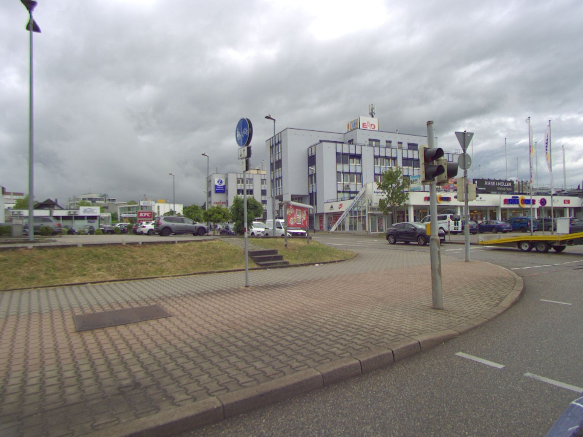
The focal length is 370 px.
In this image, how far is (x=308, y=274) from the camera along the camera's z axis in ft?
31.2

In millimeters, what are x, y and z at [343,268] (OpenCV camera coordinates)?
(1483, 1367, 10770)

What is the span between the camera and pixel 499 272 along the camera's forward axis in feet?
32.5

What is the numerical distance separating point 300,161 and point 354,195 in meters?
14.0

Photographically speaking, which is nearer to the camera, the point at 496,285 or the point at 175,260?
the point at 496,285

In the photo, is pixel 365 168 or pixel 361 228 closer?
pixel 361 228

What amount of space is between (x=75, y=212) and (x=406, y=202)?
2081 inches

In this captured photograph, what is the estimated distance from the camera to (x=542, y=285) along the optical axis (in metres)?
8.68

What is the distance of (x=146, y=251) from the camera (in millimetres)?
10274

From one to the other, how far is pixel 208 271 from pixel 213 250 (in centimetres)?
138

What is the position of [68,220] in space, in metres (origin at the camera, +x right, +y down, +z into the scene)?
(-36.82, 0.33, 61.11)

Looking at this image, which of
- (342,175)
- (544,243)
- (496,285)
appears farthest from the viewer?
(342,175)

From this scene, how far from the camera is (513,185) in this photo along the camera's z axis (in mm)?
49324

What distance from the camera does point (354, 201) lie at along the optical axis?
152 feet

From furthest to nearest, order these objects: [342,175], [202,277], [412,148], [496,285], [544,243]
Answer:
[412,148] > [342,175] > [544,243] > [202,277] > [496,285]

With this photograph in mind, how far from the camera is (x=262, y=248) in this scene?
1167cm

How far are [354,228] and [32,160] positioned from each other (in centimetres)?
3814

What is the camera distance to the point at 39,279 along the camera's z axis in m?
8.28

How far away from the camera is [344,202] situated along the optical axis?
5367cm

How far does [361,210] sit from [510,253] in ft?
91.7

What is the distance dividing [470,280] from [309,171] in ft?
181

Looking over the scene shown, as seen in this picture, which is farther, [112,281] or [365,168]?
[365,168]

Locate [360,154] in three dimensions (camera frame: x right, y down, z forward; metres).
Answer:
(11.48, -10.27, 62.12)
